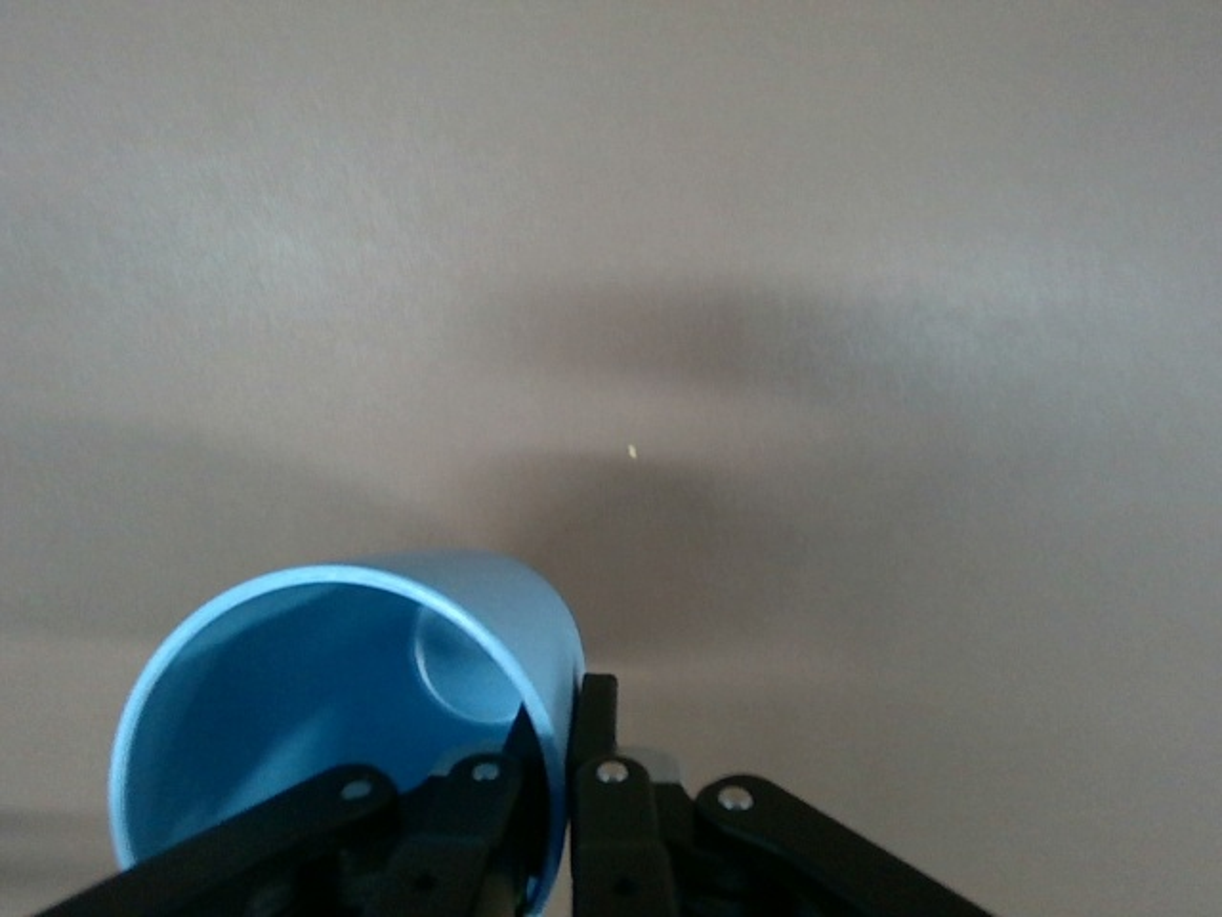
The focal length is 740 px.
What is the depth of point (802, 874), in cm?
9.5
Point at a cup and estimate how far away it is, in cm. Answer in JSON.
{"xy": [396, 663], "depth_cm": 20.3}
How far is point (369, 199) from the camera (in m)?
0.244
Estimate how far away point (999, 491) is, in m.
0.292
